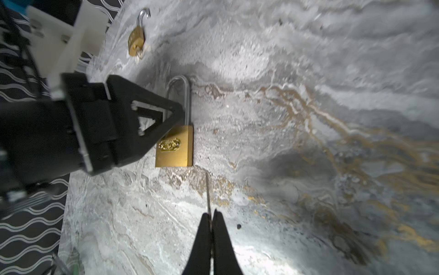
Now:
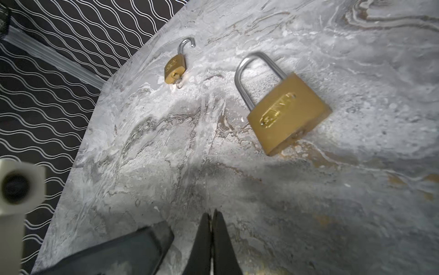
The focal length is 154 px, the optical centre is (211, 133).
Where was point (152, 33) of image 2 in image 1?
[119, 6]
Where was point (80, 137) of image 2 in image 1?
hidden
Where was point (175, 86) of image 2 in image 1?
[138, 57]
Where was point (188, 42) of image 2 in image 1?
[145, 14]
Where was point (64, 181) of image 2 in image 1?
hidden
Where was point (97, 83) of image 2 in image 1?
[80, 67]
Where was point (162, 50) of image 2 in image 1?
[127, 24]
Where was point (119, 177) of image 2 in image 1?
hidden
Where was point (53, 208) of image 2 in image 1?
[68, 181]
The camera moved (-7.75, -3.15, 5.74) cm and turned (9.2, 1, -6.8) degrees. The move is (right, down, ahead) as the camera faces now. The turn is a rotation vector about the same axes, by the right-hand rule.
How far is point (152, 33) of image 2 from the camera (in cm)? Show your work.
Same point in image 1: (119, 6)
Lens distortion: small, but non-square pixels can throw off triangulation
Depth by eye ≈ 52.6 cm
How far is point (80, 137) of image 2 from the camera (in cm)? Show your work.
Same point in image 1: hidden, so can't triangulate
Depth by eye ≈ 63.2 cm
